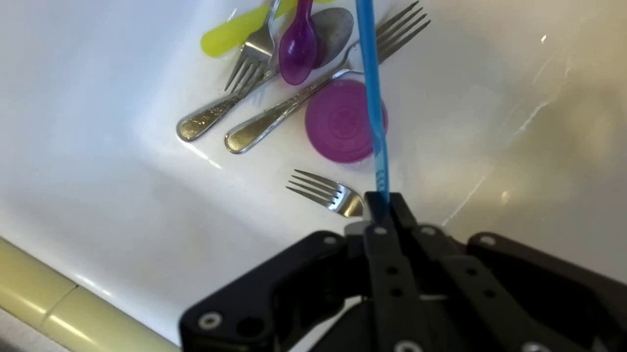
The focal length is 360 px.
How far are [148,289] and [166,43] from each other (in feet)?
0.718

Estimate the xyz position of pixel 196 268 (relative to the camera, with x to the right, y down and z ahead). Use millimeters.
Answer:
(-88, 67, 263)

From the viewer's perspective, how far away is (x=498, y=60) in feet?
1.055

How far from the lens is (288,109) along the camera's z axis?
0.339 meters

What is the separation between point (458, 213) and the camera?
1.129 ft

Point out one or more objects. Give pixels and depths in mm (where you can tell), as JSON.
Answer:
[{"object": "knife", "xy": [371, 83]}, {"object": "upturned purple cup", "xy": [335, 122], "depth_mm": 257}, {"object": "lime-green utensil", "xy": [226, 39], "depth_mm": 330}, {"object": "purple spoon", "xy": [298, 52], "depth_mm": 319}]

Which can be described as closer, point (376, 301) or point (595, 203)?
point (376, 301)

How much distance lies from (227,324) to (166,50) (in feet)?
1.011

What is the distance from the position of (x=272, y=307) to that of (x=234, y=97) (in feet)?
0.909

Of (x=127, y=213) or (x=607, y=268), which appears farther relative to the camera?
(x=607, y=268)

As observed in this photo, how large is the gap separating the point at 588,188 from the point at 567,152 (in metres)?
0.039

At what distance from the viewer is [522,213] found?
0.339 meters

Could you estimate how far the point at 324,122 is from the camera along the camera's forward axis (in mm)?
258

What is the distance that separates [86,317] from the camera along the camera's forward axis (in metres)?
0.201

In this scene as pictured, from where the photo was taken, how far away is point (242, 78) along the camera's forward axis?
0.328 meters

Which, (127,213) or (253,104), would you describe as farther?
(253,104)

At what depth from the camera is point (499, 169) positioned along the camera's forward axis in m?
0.336

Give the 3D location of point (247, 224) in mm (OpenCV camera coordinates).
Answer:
(-66, 46, 345)
